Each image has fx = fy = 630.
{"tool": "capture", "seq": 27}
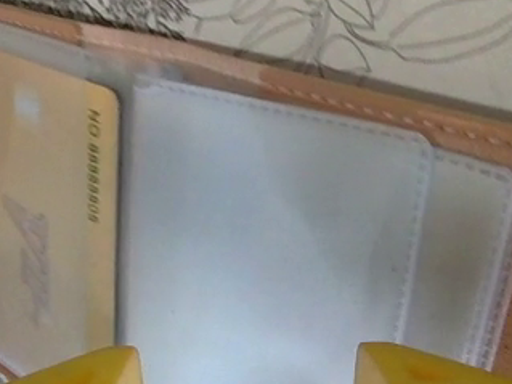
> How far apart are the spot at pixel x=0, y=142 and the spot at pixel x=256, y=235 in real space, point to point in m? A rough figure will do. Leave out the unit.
0.08
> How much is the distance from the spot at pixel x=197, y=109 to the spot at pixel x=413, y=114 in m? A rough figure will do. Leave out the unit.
0.04
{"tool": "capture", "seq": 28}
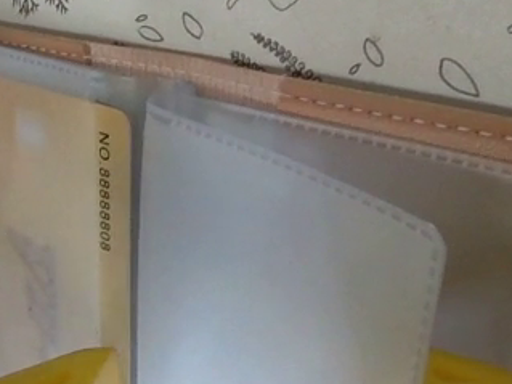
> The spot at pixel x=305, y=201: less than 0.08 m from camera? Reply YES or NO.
NO.
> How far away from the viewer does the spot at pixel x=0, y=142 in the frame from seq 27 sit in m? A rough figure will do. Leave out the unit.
0.15
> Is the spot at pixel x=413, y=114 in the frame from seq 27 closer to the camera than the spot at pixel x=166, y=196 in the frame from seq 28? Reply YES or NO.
YES.
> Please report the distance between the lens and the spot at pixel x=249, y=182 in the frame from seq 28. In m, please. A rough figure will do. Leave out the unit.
0.11
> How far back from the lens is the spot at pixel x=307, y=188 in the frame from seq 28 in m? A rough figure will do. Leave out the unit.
0.11
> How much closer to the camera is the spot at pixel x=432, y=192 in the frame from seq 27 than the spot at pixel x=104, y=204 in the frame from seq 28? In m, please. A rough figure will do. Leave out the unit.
0.03
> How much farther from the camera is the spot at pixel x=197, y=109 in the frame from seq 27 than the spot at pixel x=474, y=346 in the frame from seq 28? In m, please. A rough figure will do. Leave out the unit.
0.02
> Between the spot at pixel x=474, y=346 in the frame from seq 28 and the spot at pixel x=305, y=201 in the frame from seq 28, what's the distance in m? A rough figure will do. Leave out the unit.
0.03
